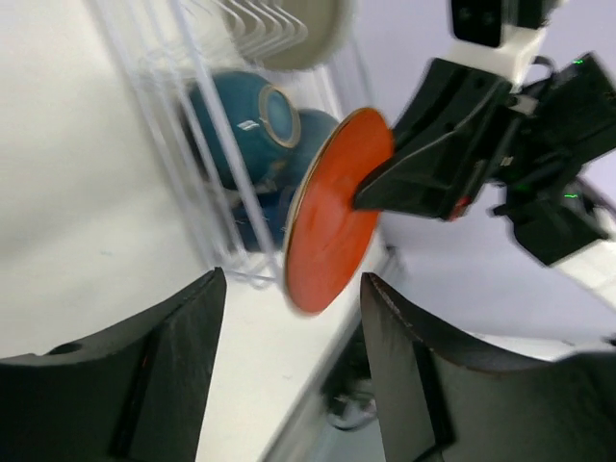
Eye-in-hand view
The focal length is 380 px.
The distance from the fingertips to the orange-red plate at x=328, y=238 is 7.1cm.
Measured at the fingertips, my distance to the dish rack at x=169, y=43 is 34.0cm.
